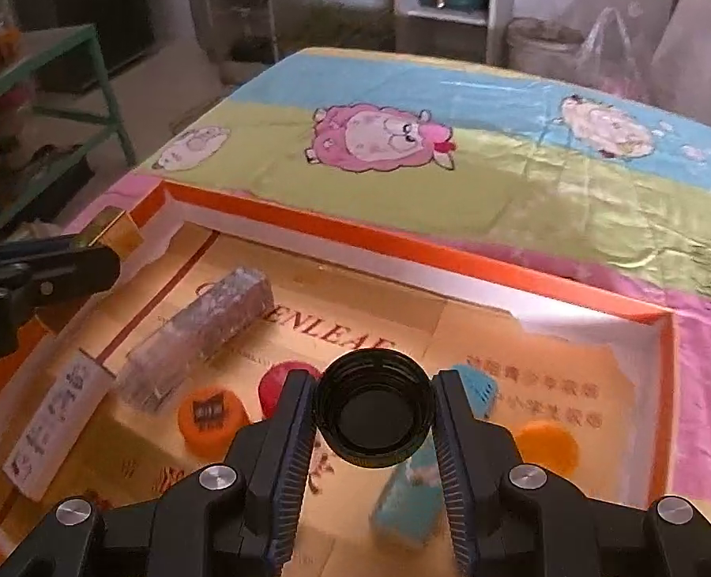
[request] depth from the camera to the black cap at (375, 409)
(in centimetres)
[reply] About 12.6 centimetres.
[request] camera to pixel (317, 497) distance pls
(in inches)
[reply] That's 7.2 inches.
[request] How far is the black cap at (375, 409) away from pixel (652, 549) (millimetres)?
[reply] I'd say 79 millimetres.
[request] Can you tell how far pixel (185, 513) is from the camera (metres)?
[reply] Approximately 0.071 metres.
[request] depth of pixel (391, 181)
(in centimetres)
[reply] It's about 32.8 centimetres away.
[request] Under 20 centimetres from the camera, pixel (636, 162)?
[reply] No
